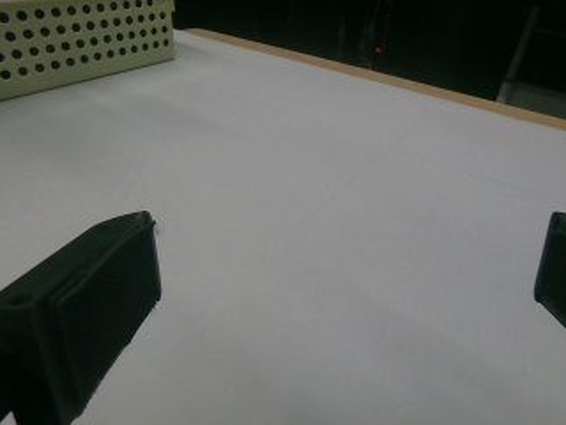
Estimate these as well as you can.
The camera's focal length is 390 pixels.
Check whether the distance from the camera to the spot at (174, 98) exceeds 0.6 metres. nope
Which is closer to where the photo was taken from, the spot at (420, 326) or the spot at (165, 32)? Closer: the spot at (420, 326)
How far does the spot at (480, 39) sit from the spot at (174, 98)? I get 1.457 metres.
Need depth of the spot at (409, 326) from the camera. Around 0.179 metres.
